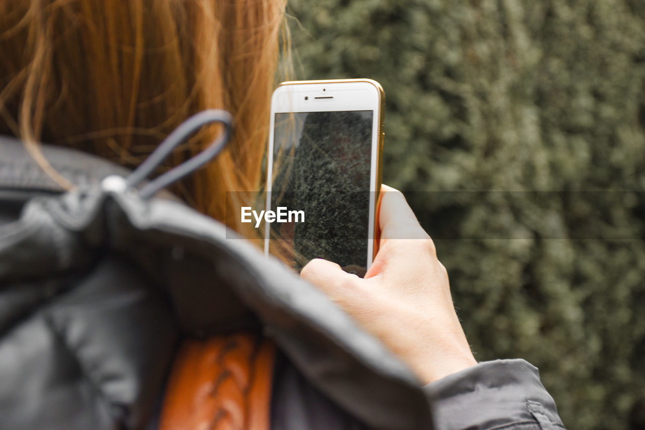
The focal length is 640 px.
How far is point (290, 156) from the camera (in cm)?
41.0
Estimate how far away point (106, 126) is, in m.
0.255
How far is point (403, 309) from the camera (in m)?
0.329
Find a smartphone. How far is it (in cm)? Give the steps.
Position in the image: (324, 172)
Endpoints: (318, 257), (330, 81)
Span in the image = sqrt((330 - 318)^2 + (257 - 81)^2) = 176 px
Real span: about 11.3 cm
Depth = focal length * real span / span in the image = 640 * 11.3 / 176 = 41.1 cm
